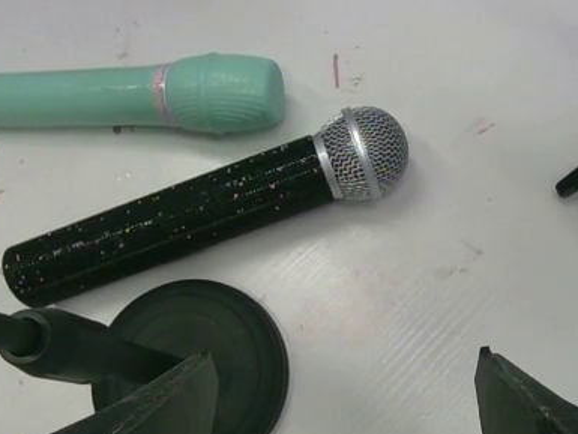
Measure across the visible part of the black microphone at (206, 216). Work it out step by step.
Real size ≈ 22.9 cm
Endpoints: (17, 295), (404, 135)
Size in the image = √((404 - 17)² + (295 - 135)²) = 419 px
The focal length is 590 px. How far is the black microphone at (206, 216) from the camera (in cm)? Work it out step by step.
Distance = focal length × real size / size in the image = 590 × 22.9 / 419 = 32.2 cm
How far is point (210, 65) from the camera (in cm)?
33.1
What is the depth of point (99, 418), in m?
0.103
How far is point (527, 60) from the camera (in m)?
0.359
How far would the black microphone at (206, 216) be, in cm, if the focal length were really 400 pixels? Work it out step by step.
Distance = focal length × real size / size in the image = 400 × 22.9 / 419 = 21.9 cm
